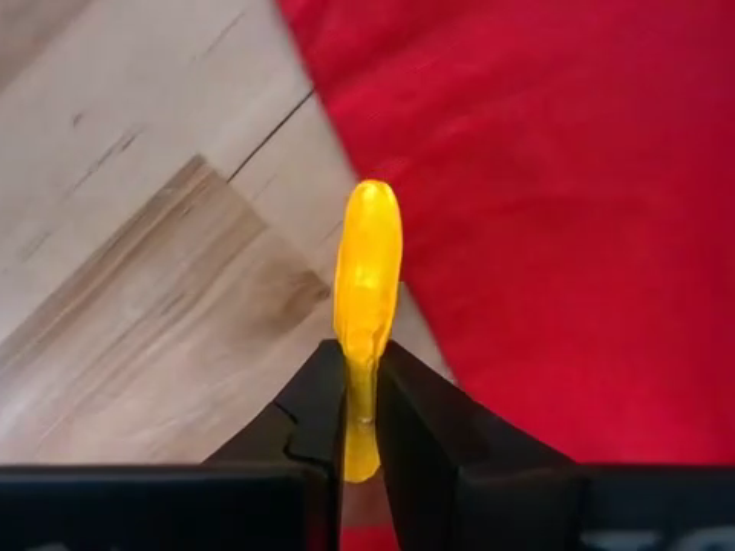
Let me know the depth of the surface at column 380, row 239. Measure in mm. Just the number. 99
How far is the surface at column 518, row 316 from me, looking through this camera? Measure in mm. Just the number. 129
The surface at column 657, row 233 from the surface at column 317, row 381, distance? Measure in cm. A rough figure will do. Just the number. 10
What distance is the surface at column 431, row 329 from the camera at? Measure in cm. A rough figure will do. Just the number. 13
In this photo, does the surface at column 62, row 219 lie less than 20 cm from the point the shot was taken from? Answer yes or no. yes
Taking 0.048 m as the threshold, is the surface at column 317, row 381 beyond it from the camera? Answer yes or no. yes
